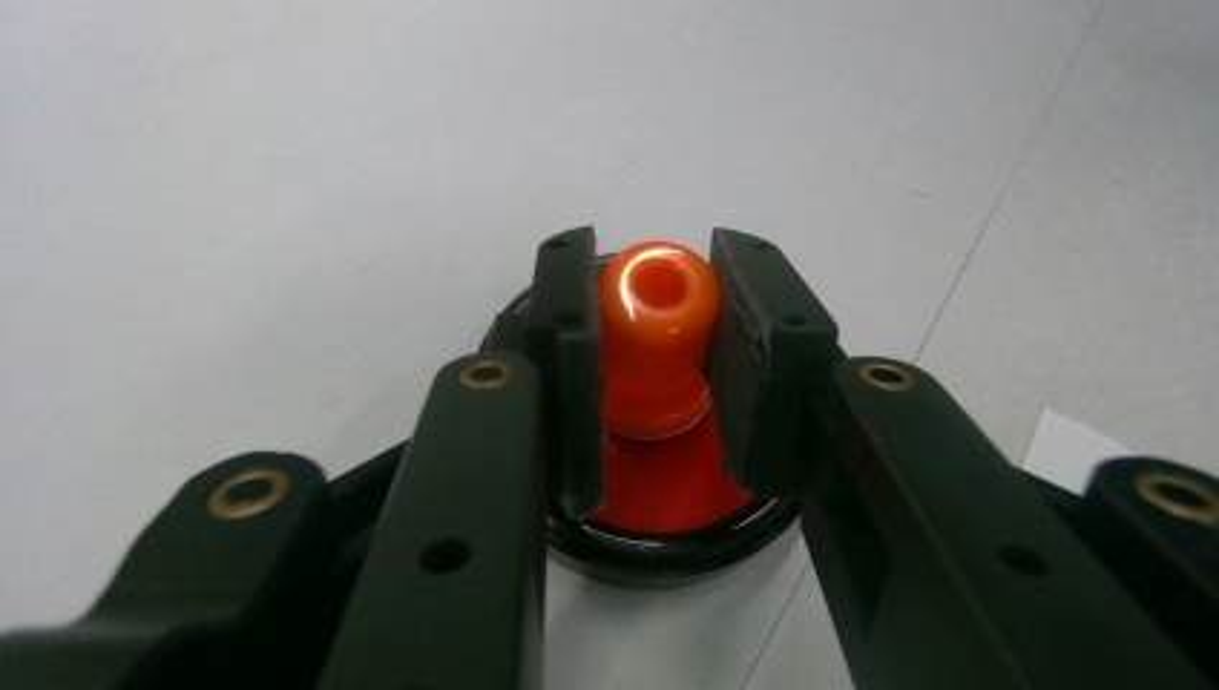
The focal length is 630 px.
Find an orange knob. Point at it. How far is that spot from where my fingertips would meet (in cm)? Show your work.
Where the fingertips would meet: pixel (637, 318), depth: about 10.8 cm
Orange knob: pixel (656, 280), depth: about 9.3 cm
Forward = object depth - fingertip depth = 9.3 - 10.8 = -1.5 cm
Right of the fingertips: about 0.2 cm
Down from the fingertips: about -0.5 cm
Distance = sqrt(forward^2 + right^2 + down^2) = sqrt((-1.5)^2 + 0.2^2 + (-0.5)^2) = 1.6 cm
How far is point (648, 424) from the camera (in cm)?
10.2
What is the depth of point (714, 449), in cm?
10.5
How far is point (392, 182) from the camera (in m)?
0.161
